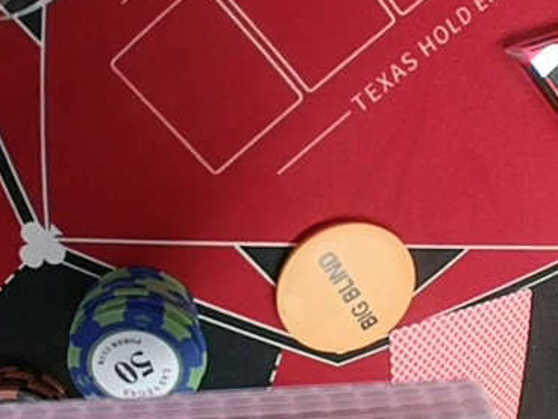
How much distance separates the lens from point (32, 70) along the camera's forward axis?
0.132 meters

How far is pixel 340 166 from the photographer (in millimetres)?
158

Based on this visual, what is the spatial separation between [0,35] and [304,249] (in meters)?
0.114

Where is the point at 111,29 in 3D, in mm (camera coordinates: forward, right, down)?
(133, -46, -51)

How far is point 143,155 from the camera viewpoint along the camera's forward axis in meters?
0.147

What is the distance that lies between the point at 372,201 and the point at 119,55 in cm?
9.0

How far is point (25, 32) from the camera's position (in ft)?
0.421

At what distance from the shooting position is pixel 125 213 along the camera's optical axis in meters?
0.152

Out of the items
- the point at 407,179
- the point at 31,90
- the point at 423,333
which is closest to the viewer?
the point at 31,90

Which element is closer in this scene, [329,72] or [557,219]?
[329,72]

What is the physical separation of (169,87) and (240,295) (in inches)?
2.79

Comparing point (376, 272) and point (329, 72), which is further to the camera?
point (376, 272)

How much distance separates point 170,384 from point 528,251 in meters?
0.139

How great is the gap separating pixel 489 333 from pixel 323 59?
0.126 meters

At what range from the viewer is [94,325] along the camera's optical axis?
132mm

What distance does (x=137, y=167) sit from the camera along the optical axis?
5.82 inches

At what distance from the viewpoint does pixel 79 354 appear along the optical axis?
0.135m

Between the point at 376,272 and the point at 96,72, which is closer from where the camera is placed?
the point at 96,72

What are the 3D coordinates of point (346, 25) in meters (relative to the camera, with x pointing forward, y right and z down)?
(0.144, 0.020, -0.054)

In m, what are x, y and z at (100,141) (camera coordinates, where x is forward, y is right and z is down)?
(0.143, -0.052, -0.020)

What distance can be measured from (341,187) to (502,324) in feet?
0.308

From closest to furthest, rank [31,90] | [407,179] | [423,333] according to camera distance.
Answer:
[31,90] → [407,179] → [423,333]

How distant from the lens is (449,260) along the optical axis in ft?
0.581
